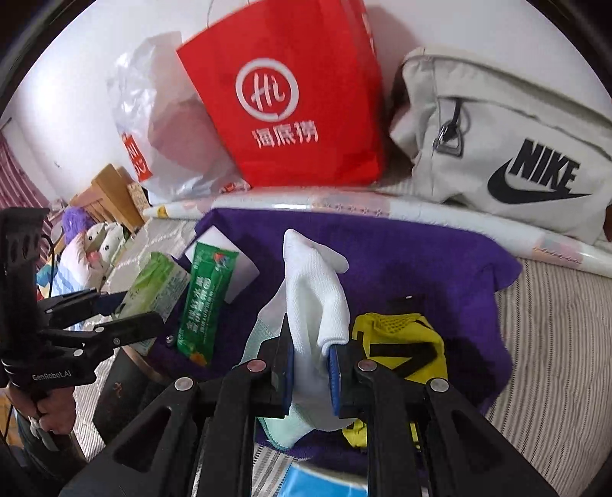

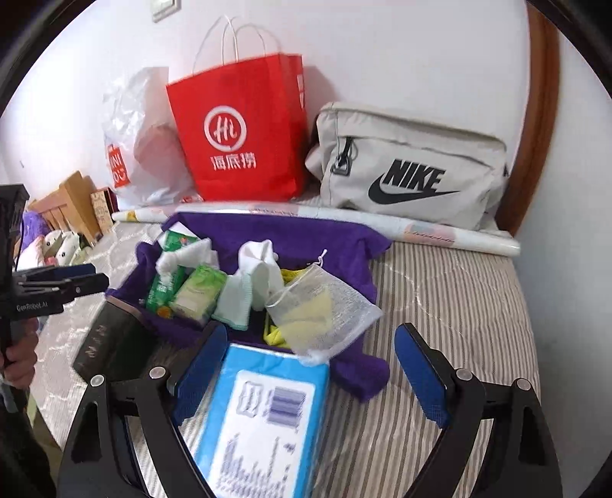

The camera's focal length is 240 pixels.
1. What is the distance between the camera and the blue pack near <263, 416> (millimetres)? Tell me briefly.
Close to 146 millimetres.
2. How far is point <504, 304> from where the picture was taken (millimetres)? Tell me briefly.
Close to 255 millimetres.
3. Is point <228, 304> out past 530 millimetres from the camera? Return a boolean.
False
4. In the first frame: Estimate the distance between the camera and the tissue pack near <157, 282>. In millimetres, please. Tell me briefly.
Its depth is about 146 millimetres.
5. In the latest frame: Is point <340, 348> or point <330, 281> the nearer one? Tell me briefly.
Point <340, 348>, it seems.
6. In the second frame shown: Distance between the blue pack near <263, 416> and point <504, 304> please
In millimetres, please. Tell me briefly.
They're about 343 millimetres apart.
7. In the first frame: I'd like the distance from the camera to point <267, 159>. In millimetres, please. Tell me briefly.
Depth: 315 millimetres.
